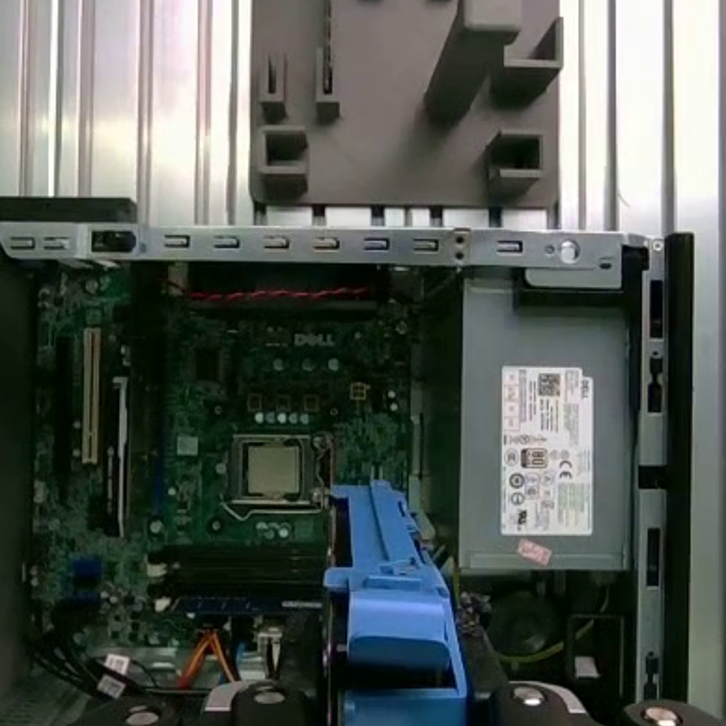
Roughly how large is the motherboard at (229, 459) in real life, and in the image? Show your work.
Physical span: about 24.3 cm
Edge pixels: (35, 454), (410, 464)
Span in pixels = sqrt((410 - 35)^2 + (464 - 454)^2) = 375 px
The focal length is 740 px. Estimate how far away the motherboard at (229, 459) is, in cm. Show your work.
Depth = focal length * physical span / span in pixels = 740 * 24.3 / 375 = 48.0 cm
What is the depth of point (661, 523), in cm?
33.1
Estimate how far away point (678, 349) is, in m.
0.329
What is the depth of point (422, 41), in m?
0.494
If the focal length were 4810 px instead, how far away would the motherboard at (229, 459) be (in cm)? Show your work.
Depth = focal length * physical span / span in pixels = 4810 * 24.3 / 375 = 311.7 cm
